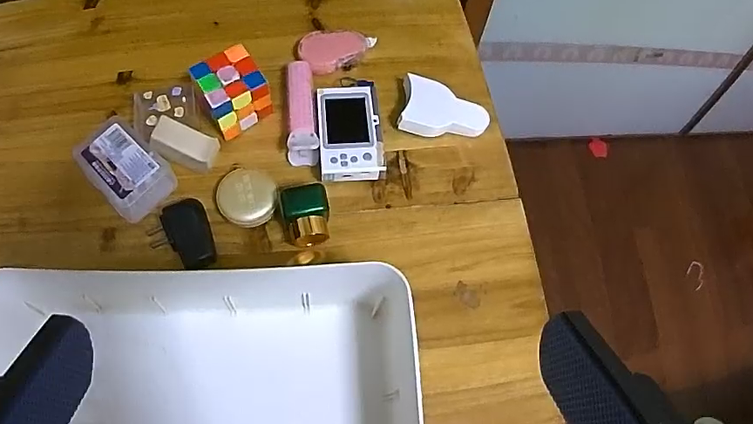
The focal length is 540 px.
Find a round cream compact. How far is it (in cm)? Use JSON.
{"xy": [247, 197], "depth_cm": 45.5}
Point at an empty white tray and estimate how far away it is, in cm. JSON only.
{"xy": [397, 420], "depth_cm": 35.7}
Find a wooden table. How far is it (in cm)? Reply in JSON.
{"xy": [31, 71], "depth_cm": 55.0}
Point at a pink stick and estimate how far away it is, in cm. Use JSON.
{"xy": [299, 110], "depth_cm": 48.8}
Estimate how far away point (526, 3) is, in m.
0.85
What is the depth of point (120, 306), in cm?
41.3
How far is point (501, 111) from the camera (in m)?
1.16
